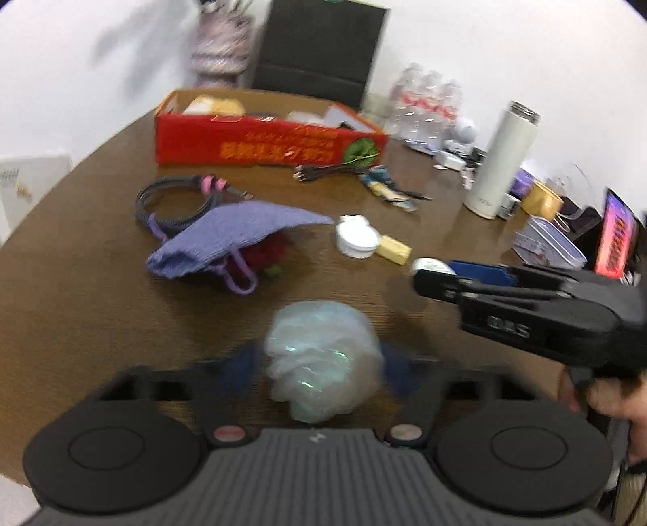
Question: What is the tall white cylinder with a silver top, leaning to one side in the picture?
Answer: It is a bottle or flask.

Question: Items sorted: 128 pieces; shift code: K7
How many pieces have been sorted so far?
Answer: 128 pieces have been sorted.

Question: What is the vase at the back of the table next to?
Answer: It is next to a large black bag or panel.

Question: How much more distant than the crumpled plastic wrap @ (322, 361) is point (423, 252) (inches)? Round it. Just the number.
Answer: 8

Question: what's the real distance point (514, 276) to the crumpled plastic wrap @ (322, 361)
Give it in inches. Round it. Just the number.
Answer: 7

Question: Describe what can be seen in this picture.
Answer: A cluttered round brown table against a white wall holds a box, bottles, a cable, cloth and other small items, with dark gripper parts in the foreground and another gripper held by a hand on the right.

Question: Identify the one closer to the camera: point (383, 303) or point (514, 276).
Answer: point (514, 276)

